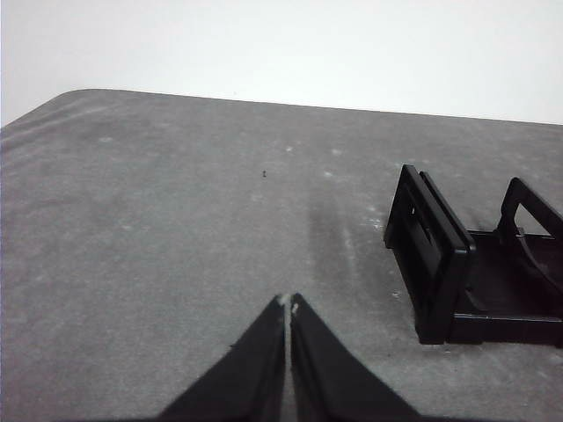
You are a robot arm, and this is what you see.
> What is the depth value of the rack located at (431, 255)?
It's 27.5 cm away.
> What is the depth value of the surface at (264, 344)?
It's 9.1 cm away.
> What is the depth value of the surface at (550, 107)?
It's 69.9 cm away.
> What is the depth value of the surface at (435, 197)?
It's 29.4 cm away.
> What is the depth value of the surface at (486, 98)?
It's 69.4 cm away.
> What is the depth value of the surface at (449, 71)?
It's 67.2 cm away.
